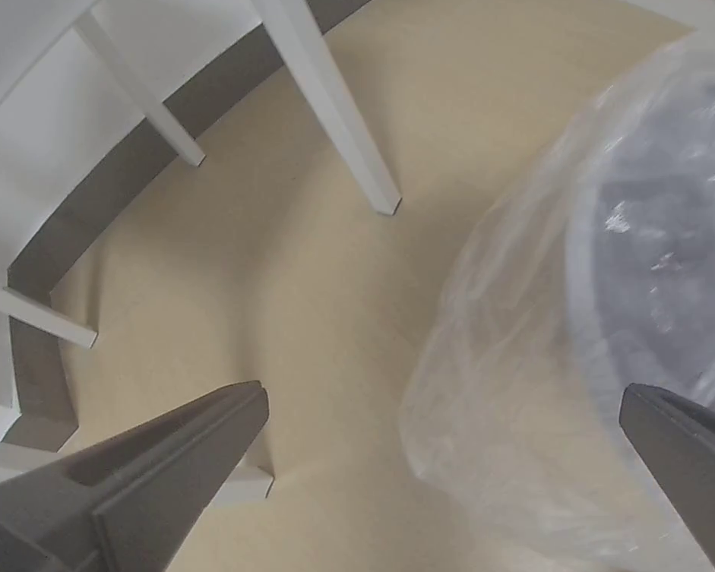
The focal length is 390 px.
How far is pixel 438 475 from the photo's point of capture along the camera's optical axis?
0.343 m

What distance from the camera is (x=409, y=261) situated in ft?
1.396

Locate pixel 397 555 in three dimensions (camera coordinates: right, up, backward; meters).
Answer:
(0.025, -0.244, -0.331)

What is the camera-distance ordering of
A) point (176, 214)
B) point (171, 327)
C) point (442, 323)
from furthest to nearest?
point (176, 214) > point (171, 327) > point (442, 323)

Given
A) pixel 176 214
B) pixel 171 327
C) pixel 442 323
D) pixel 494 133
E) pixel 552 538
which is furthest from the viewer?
pixel 176 214

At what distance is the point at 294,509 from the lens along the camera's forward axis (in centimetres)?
38.0

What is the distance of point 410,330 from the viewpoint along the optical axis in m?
0.399

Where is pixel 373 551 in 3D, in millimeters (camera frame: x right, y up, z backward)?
(5, -244, -340)

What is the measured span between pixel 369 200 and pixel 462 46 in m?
0.302

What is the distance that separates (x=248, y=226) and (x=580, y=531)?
1.635 ft

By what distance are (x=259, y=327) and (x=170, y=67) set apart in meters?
0.434

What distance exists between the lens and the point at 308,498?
379 millimetres

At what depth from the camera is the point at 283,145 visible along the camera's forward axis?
1.857 ft

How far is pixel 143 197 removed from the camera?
0.644 meters

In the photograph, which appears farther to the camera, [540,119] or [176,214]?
[176,214]

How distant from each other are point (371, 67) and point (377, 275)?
1.183ft

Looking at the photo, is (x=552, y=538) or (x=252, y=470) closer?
(x=552, y=538)

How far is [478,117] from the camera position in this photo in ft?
1.511

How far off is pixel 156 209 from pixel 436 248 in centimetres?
46.9

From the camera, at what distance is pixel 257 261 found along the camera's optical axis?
0.503 metres

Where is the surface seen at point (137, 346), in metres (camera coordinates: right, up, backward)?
(-0.302, -0.091, -0.529)

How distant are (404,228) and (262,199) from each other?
0.215 metres

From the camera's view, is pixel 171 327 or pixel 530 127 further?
pixel 171 327
